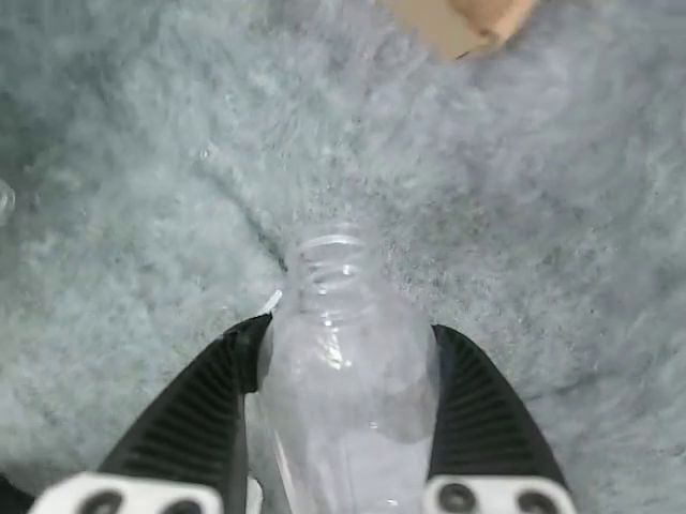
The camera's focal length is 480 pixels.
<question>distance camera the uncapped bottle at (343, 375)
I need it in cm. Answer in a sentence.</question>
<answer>The camera depth at the uncapped bottle at (343, 375) is 12.6 centimetres.</answer>
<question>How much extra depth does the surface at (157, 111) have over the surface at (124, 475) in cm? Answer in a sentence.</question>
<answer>Along the viewing axis, the surface at (157, 111) lies beyond the surface at (124, 475) by 11.7 centimetres.</answer>
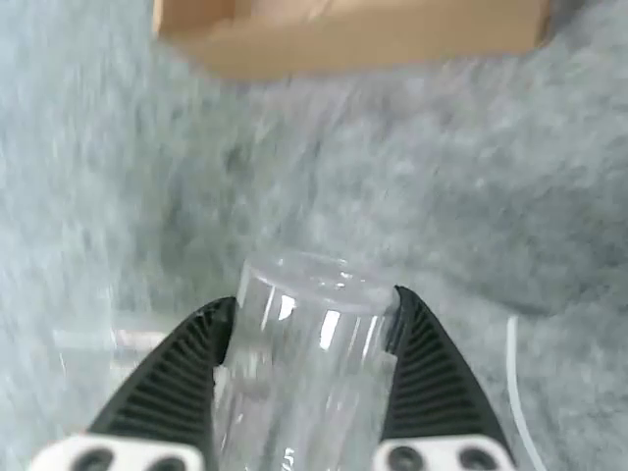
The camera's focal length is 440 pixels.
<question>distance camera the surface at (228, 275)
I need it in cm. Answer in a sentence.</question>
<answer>The camera depth at the surface at (228, 275) is 23.5 centimetres.</answer>
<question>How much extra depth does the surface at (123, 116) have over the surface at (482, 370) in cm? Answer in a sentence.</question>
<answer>Along the viewing axis, the surface at (123, 116) lies beyond the surface at (482, 370) by 8.4 centimetres.</answer>
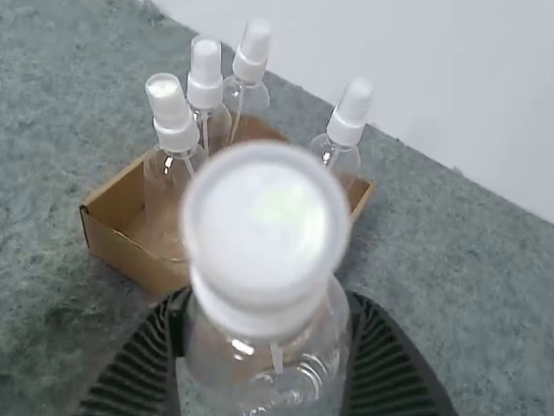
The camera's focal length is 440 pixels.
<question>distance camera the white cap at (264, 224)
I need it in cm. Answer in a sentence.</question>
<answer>The camera depth at the white cap at (264, 224) is 7.0 centimetres.</answer>
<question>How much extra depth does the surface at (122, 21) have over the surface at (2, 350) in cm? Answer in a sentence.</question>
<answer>Along the viewing axis, the surface at (122, 21) lies beyond the surface at (2, 350) by 24.7 centimetres.</answer>
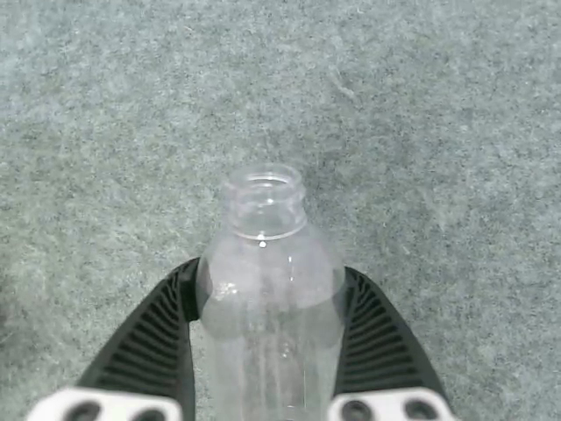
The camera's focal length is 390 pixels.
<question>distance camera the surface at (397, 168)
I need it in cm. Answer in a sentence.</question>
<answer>The camera depth at the surface at (397, 168) is 25.8 centimetres.</answer>
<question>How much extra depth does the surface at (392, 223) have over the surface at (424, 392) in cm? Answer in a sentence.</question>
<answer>Along the viewing axis, the surface at (392, 223) lies beyond the surface at (424, 392) by 16.9 centimetres.</answer>
